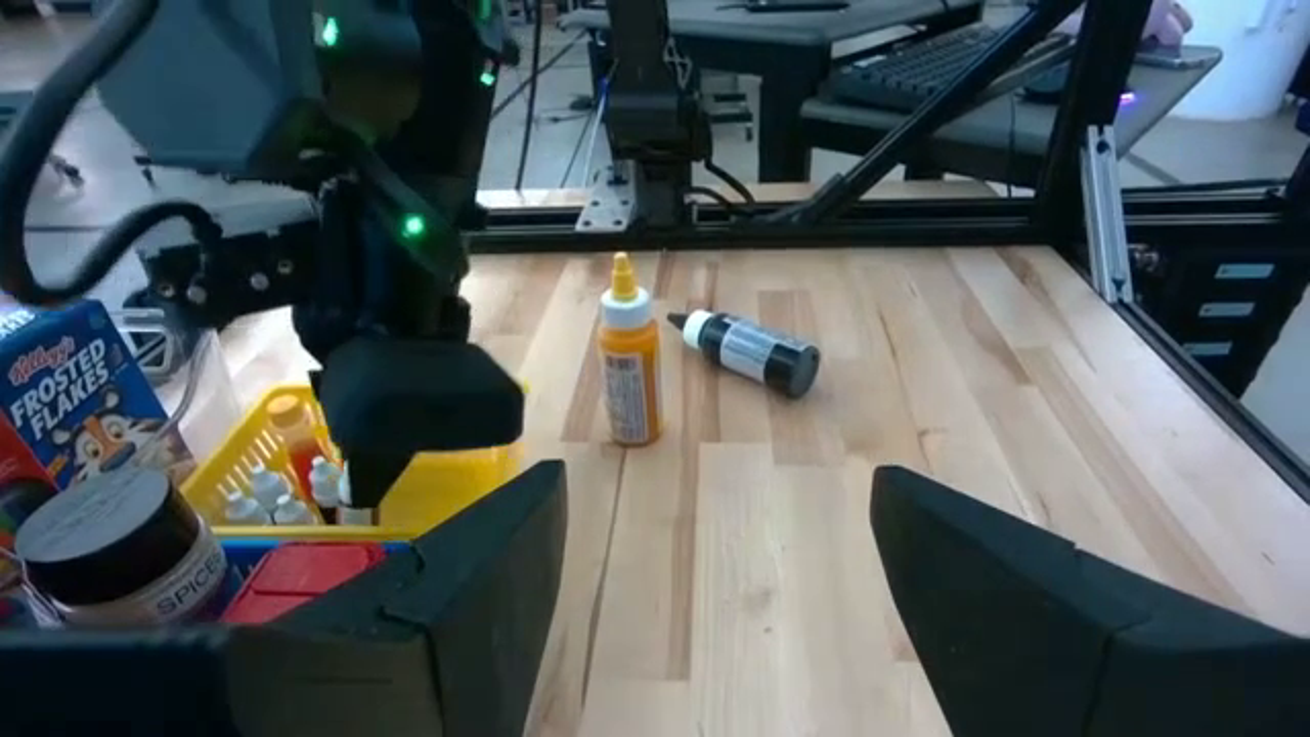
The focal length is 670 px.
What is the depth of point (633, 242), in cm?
63.6
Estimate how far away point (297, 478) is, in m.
0.36
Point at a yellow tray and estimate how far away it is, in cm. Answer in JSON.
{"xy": [447, 480], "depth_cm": 38.8}
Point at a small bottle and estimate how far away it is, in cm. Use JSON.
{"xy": [629, 330], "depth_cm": 36.3}
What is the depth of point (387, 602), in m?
0.06
